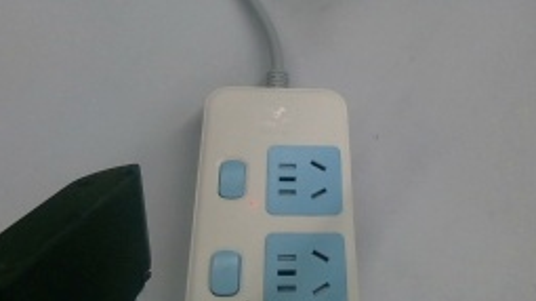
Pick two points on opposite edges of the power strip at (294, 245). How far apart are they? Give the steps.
Real span ≈ 6.9 cm
Edges: (192, 245), (354, 245)
Span in the image = 354 − 192 = 162 px
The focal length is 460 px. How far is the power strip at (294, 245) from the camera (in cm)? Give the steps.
Depth = focal length × real span / span in the image = 460 × 6.9 / 162 = 19.6 cm
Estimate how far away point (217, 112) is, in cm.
22.1
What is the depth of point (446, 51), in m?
0.286
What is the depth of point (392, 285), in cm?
22.3
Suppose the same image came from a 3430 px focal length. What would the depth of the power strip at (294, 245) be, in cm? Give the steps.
Depth = focal length × real span / span in the image = 3430 × 6.9 / 162 = 146.1 cm
